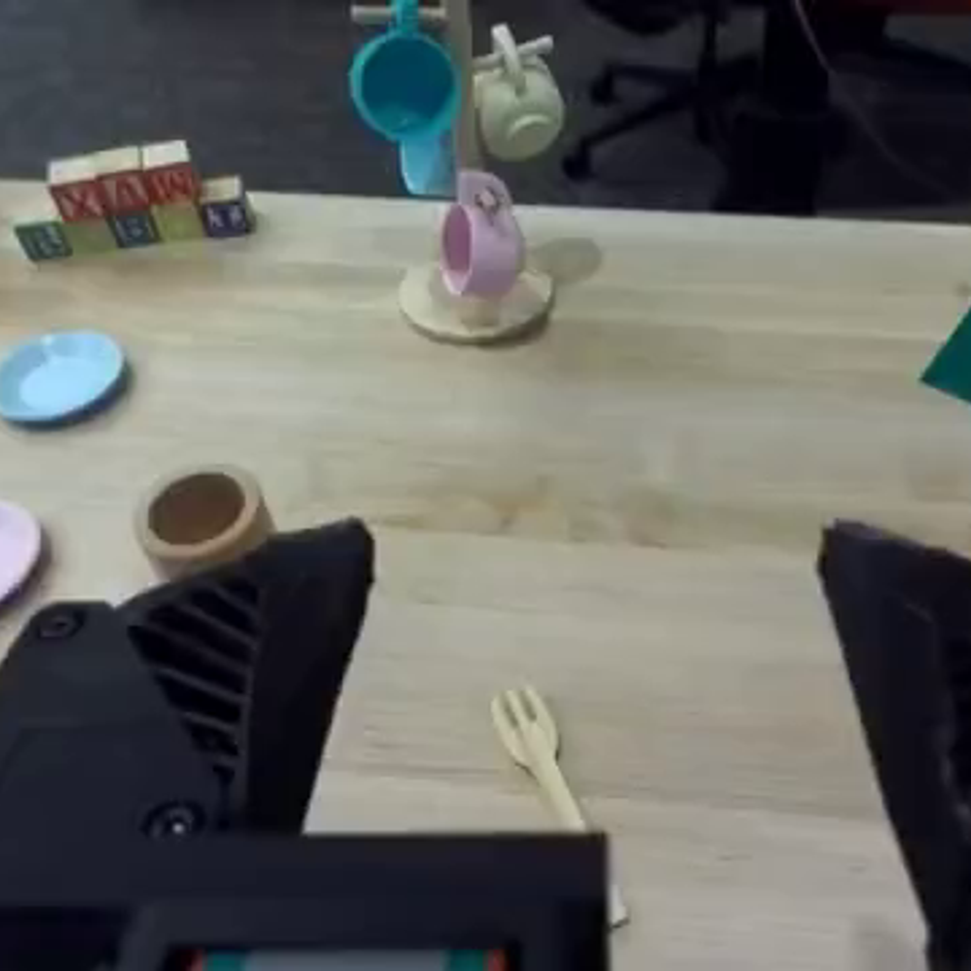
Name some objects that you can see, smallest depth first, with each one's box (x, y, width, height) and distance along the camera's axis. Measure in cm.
1. wooden fork: [491, 685, 137, 243], 43.9 cm
2. brown tape roll: [135, 467, 140, 113], 48.3 cm
3. blue mug: [348, 0, 113, 143], 53.1 cm
4. white mug: [475, 24, 89, 138], 55.8 cm
5. pink mug: [440, 170, 86, 129], 56.3 cm
6. blue mug: [399, 132, 57, 65], 60.0 cm
7. wooden mug stand: [351, 0, 205, 345], 63.9 cm
8. wooden letter block: [49, 156, 56, 65], 65.5 cm
9. wooden letter block: [89, 146, 62, 67], 65.9 cm
10. wooden letter block: [140, 140, 60, 65], 66.9 cm
11. wooden letter block: [13, 221, 60, 41], 68.1 cm
12. wooden letter block: [65, 218, 54, 36], 68.4 cm
13. wooden letter block: [108, 210, 51, 38], 69.0 cm
14. wooden letter block: [200, 175, 54, 62], 69.3 cm
15. wooden letter block: [151, 202, 54, 41], 69.6 cm

